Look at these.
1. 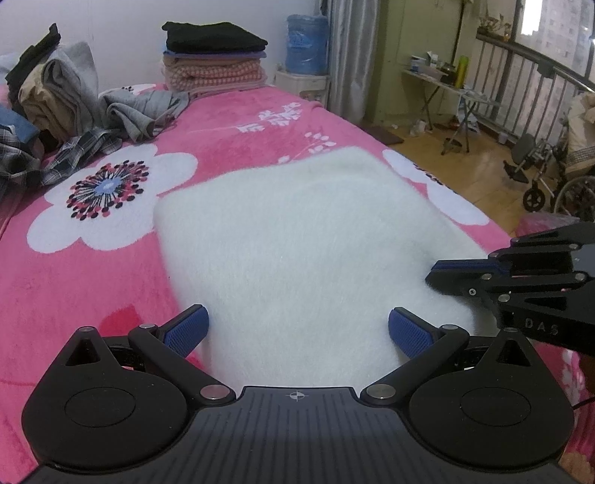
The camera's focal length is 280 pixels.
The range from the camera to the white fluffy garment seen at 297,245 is 19 cm.
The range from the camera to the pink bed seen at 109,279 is 21 cm.
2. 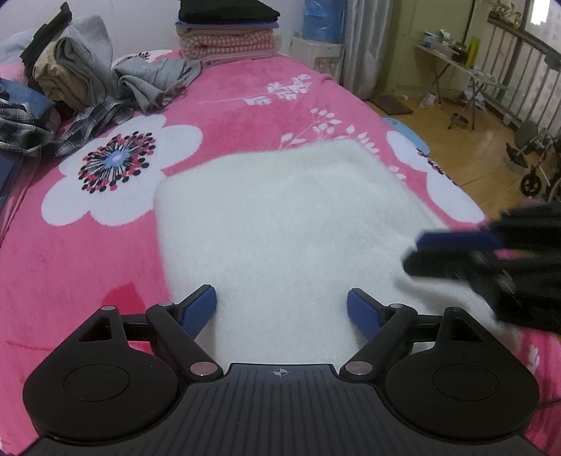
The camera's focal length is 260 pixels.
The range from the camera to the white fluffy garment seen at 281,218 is 19 cm.
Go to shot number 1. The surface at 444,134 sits 198 cm from the camera.
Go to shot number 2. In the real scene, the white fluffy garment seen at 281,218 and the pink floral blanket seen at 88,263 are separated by 20 cm, point to point.
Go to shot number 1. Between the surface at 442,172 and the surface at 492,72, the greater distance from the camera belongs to the surface at 492,72.
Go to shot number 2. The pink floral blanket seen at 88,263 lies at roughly 21 cm from the camera.
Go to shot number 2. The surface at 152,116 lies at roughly 38 cm from the camera.
